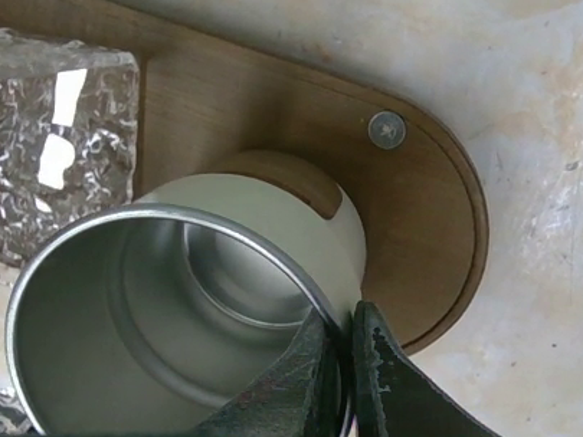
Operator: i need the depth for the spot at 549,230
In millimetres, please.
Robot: 217 millimetres
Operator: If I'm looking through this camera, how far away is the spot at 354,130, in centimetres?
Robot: 19.5 centimetres
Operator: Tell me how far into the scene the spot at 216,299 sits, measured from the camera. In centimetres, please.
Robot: 19.1 centimetres
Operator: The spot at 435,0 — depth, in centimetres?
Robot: 20.2 centimetres
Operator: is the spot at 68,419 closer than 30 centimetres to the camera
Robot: yep
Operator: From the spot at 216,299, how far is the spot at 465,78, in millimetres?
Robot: 110 millimetres
